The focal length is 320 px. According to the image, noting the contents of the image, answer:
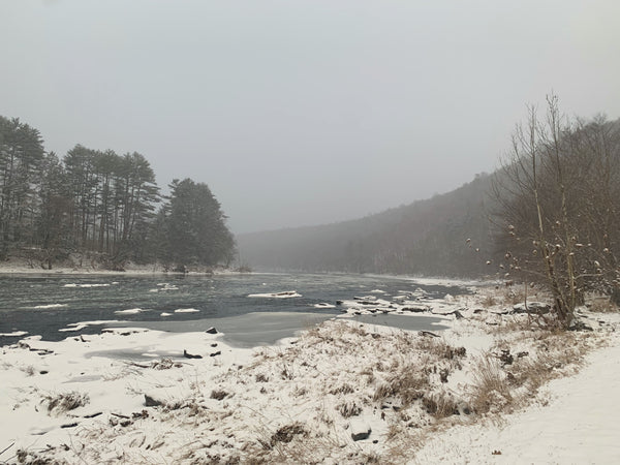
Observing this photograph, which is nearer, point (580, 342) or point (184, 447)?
point (184, 447)

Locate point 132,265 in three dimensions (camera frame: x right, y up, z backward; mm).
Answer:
(-33713, -6192, -60281)

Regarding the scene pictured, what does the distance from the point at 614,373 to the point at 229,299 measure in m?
26.0

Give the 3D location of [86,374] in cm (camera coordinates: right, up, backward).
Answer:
(-613, -389, -868)

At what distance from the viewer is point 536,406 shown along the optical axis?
5.43 m

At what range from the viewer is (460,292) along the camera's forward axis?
4109 cm

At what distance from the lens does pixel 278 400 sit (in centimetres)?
714

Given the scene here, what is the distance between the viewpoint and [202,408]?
262 inches

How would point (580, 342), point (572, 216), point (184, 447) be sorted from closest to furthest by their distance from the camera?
point (184, 447) → point (580, 342) → point (572, 216)

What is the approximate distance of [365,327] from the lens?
14.8m

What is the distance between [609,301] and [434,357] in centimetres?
1166

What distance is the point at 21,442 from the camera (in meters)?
5.66

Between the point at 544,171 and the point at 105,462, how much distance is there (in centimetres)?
2191

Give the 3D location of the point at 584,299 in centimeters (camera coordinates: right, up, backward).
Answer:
(1507, -366, -1741)

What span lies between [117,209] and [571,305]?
7059 centimetres

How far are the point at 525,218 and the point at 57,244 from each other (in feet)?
193

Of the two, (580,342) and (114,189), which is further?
(114,189)

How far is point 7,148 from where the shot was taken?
48.4m

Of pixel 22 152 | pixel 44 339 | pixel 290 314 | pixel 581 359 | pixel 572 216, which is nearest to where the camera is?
pixel 581 359

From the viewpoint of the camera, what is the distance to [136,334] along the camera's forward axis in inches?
535

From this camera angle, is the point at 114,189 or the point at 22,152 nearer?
the point at 22,152

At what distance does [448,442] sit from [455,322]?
1302cm

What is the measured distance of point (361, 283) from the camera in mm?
60656
